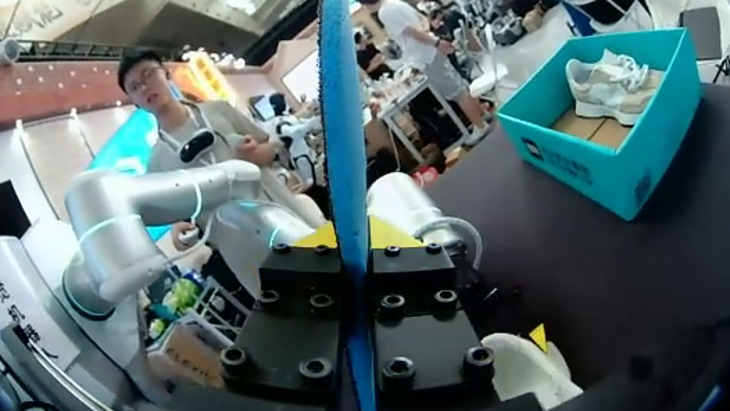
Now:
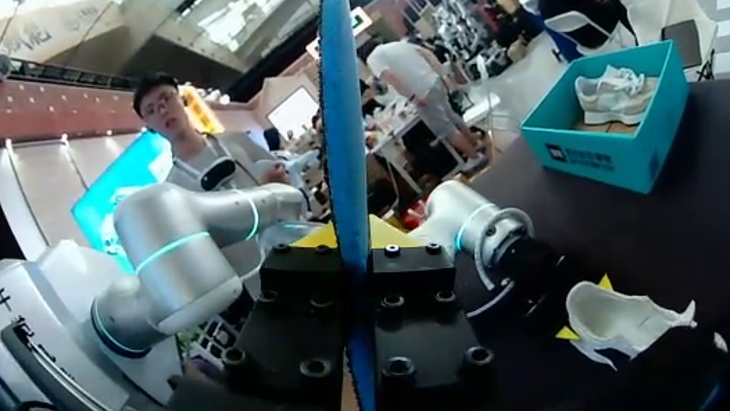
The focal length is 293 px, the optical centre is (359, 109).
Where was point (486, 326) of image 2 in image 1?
hidden
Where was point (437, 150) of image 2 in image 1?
[444, 120]
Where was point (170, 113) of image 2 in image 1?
[151, 89]
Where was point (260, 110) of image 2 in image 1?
[274, 73]
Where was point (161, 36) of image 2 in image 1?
[176, 3]
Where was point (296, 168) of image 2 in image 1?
[299, 134]
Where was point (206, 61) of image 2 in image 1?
[221, 26]
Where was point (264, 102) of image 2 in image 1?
[278, 65]
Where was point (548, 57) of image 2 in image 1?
[563, 30]
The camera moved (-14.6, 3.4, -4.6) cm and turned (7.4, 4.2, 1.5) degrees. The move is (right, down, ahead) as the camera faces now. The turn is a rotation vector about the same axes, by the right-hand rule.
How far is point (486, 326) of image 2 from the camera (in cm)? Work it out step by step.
In image 1: hidden, so can't triangulate
Estimated depth ≈ 38.4 cm
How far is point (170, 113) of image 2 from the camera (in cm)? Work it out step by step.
In image 1: (151, 89)
Lens distortion: too large to triangulate
Estimated depth ≈ 85.4 cm
